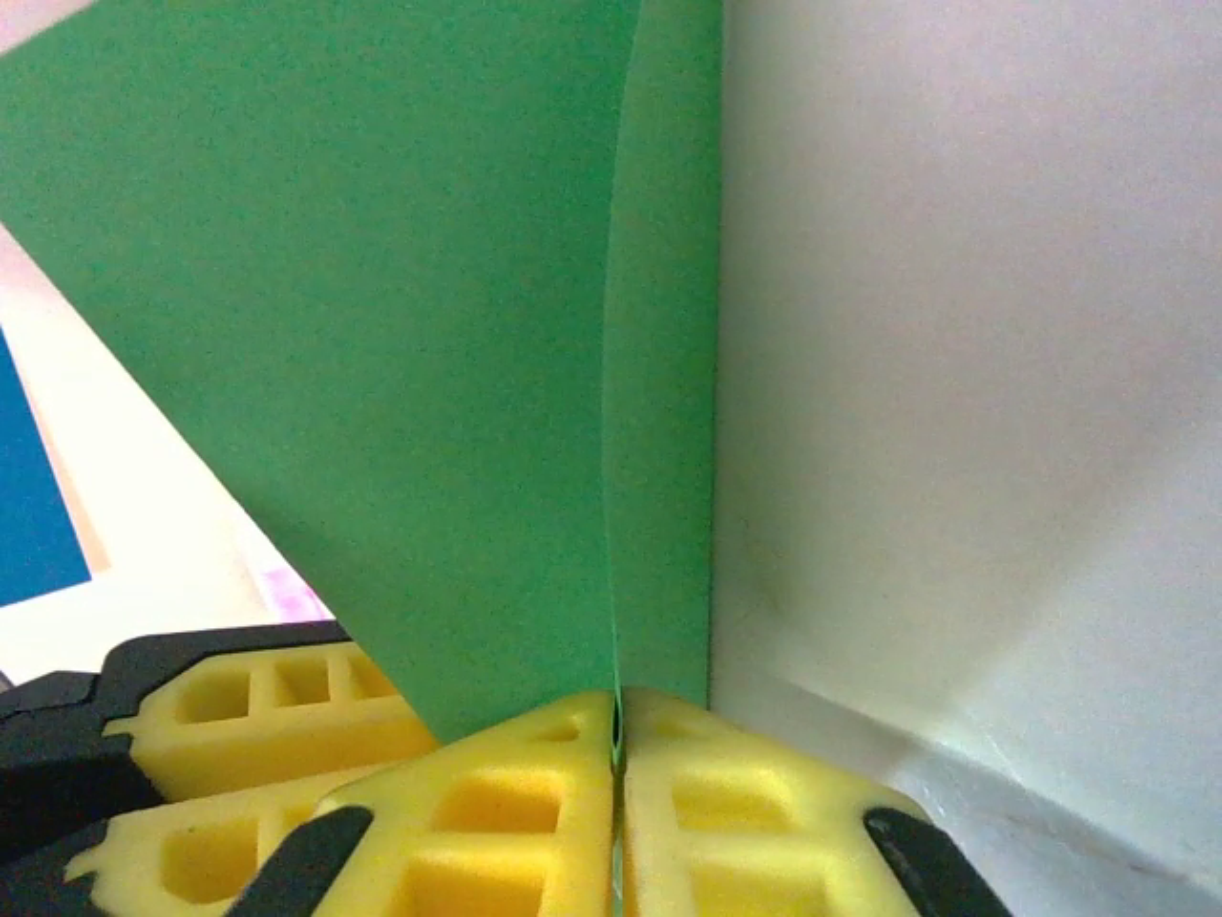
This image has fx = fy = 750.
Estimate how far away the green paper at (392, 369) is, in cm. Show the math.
Actual size ≈ 7.0 cm
Endpoints: (130, 369), (711, 369)
Size in pixels = 711 - 130 = 581 px
Depth = focal length * actual size / size in pixels = 750 * 7.0 / 581 = 9.0 cm
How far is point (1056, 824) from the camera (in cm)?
7.5
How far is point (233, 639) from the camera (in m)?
0.124
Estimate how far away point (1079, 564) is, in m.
0.067
